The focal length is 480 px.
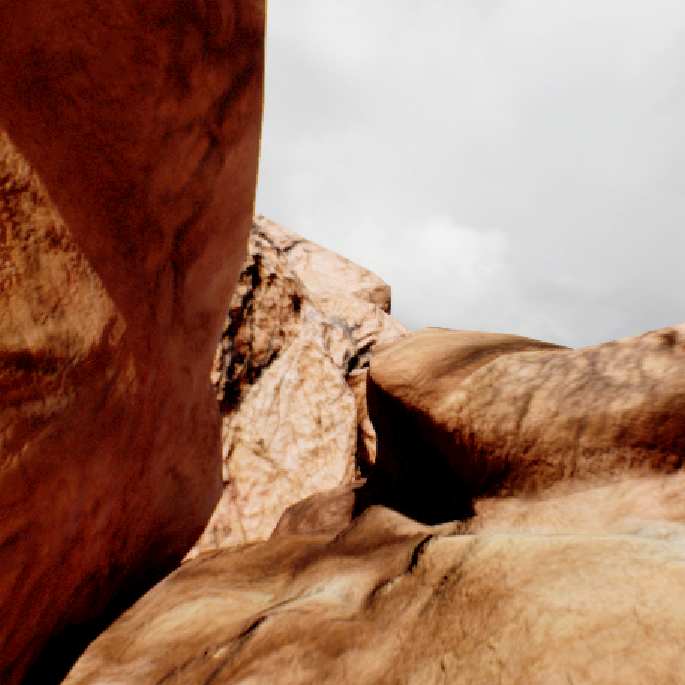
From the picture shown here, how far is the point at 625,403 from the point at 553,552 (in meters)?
1.62

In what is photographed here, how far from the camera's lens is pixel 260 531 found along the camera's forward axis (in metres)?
27.3

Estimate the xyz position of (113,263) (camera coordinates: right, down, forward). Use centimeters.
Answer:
(-197, -72, 436)

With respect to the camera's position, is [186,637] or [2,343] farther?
[186,637]

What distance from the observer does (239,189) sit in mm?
6498

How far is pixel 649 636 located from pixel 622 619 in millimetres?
160

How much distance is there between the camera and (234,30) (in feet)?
16.3

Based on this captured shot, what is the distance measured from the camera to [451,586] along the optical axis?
384cm

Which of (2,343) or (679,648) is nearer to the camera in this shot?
(679,648)

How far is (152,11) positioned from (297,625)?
16.8 feet

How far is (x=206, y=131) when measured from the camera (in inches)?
205

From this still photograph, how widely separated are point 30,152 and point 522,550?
4535mm

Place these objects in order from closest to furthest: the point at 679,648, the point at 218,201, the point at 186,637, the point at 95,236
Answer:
the point at 679,648 → the point at 95,236 → the point at 186,637 → the point at 218,201

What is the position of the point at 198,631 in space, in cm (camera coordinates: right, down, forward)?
(-118, 241, 452)

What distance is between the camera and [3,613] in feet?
12.5

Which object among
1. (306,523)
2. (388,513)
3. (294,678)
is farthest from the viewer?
(306,523)

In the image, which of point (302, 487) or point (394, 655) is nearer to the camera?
point (394, 655)

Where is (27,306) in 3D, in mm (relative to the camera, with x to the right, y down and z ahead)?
(-2051, -265, 3390)

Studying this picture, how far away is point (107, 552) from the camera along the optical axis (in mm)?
5435

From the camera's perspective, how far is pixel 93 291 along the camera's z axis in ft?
13.4

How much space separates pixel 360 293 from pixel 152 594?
219 feet

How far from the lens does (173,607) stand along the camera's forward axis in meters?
5.03

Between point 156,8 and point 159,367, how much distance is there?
3428 mm
